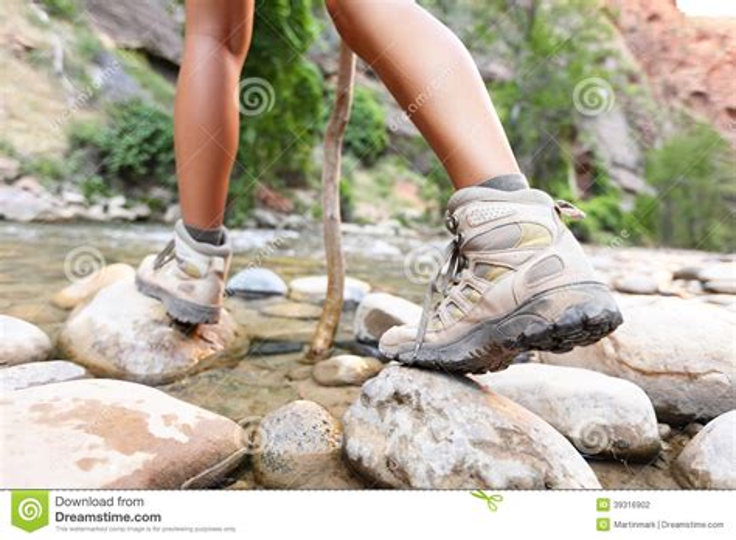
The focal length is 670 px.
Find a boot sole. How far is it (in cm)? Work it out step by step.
Pixel: (527, 329)
Opposite edges: (387, 357), (614, 304)
Apparent size = sqrt((614 - 387)^2 + (357 - 304)^2) = 233 px
Real size: about 24.3 cm
Distance = focal length * real size / apparent size = 670 * 24.3 / 233 = 69.9 cm
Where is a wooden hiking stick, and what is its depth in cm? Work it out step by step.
Pixel: (334, 207)
Opposite edges: (322, 359), (343, 42)
Apparent size = sqrt((343 - 322)^2 + (359 - 42)^2) = 318 px
Real size: about 59.8 cm
Distance = focal length * real size / apparent size = 670 * 59.8 / 318 = 126.0 cm
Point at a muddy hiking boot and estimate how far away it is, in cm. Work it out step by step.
Pixel: (506, 287)
Opposite edges: (392, 359), (581, 216)
Apparent size = sqrt((581 - 392)^2 + (359 - 216)^2) = 237 px
Real size: about 26.2 cm
Distance = focal length * real size / apparent size = 670 * 26.2 / 237 = 74.1 cm
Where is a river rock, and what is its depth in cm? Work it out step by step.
Pixel: (455, 436)
Opposite edges: (347, 415), (595, 477)
Apparent size = sqrt((595 - 347)^2 + (477 - 415)^2) = 256 px
Real size: about 29.0 cm
Distance = focal length * real size / apparent size = 670 * 29.0 / 256 = 75.9 cm
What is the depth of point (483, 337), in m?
0.74
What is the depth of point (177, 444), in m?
0.77
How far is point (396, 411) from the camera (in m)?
0.78
